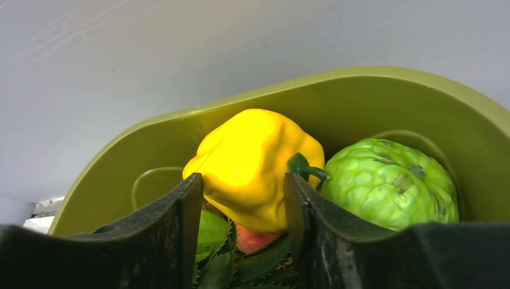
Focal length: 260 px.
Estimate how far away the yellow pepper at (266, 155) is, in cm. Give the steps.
Actual size ≈ 6.6 cm
Edges: (223, 213), (292, 121)
Apparent size = √((292 - 223)² + (213 - 121)²) = 115 px
Distance from the camera = focal length × actual size / apparent size = 260 × 6.6 / 115 = 14.9 cm
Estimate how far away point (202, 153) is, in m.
0.158
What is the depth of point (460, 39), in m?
0.174
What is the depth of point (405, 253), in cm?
3.7
